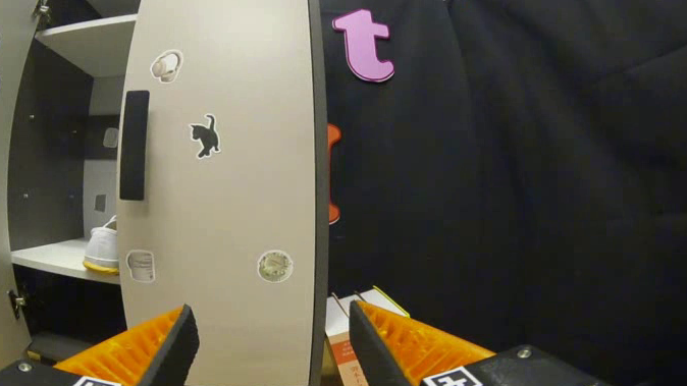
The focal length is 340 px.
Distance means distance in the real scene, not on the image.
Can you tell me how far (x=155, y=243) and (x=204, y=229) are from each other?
70 millimetres

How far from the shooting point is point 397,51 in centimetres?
102.7

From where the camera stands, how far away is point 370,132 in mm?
996

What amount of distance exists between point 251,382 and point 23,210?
55.7 cm

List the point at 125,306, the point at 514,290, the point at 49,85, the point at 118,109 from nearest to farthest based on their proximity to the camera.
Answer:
1. the point at 125,306
2. the point at 49,85
3. the point at 118,109
4. the point at 514,290

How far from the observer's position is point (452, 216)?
1068 millimetres

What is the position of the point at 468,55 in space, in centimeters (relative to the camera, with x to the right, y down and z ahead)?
(52.9, -58.3, 112.6)

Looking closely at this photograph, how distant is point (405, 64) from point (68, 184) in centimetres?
110.4

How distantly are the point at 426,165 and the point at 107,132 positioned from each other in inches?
37.36

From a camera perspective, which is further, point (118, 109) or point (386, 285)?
point (386, 285)

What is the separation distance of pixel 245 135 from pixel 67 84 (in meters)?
0.564

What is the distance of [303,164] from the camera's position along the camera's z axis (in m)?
0.399

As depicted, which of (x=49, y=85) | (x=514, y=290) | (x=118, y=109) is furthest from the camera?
(x=514, y=290)

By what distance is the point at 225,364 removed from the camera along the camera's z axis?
0.381 meters

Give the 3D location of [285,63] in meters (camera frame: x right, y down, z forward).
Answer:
(-0.070, -0.192, 0.391)

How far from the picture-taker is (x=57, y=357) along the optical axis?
0.358 metres

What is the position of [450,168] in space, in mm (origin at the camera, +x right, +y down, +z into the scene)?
(366, -83, 1068)

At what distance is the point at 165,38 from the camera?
0.350 metres

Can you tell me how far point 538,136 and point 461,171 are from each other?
307 mm

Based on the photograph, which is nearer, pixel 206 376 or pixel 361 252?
pixel 206 376

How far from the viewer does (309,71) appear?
0.399 meters

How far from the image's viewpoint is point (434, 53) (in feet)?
3.499

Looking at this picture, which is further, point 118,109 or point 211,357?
point 118,109
